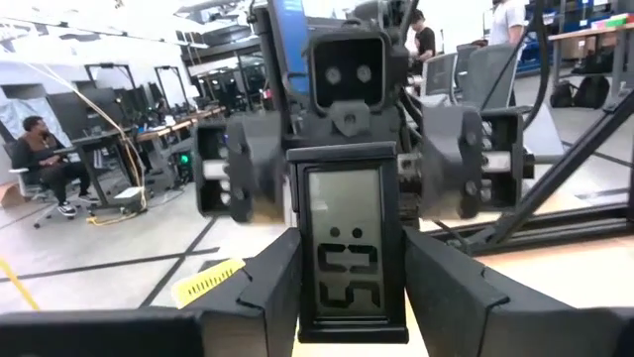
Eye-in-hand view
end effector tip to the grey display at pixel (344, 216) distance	1.6 centimetres
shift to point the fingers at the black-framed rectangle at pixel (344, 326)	Left 0.3 centimetres, down 1.7 centimetres
